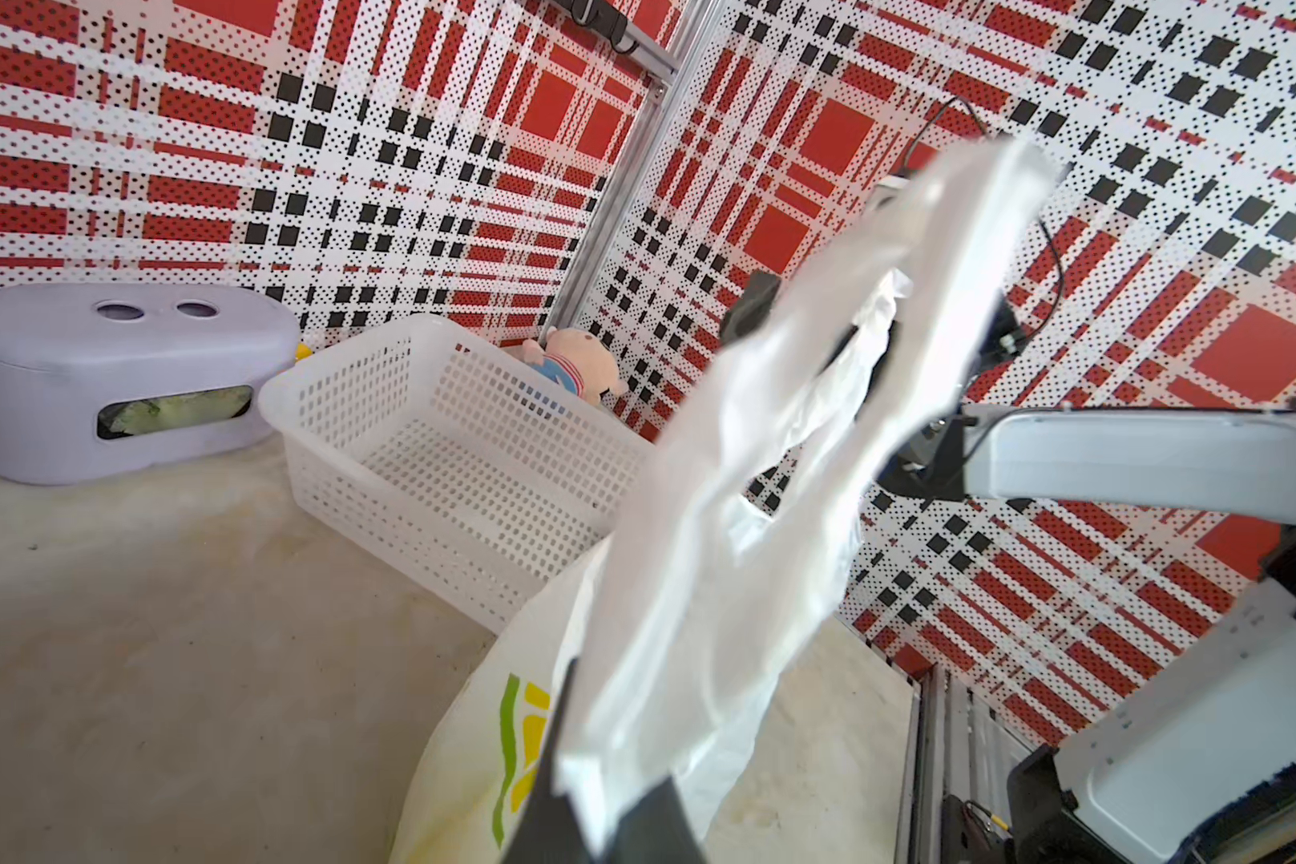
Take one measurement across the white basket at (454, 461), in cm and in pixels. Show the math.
Actual span ~ 24.8 cm
Edges: (374, 553), (504, 353)
Span in pixels = sqrt((504 - 374)**2 + (553 - 353)**2) = 239 px
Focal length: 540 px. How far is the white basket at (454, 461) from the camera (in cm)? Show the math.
Distance = focal length * actual span / span in pixels = 540 * 24.8 / 239 = 56.0 cm
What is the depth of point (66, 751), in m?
0.287
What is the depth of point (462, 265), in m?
0.756
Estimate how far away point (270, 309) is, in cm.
47.7
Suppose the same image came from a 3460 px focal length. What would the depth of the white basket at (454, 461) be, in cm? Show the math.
Distance = focal length * actual span / span in pixels = 3460 * 24.8 / 239 = 359.0 cm
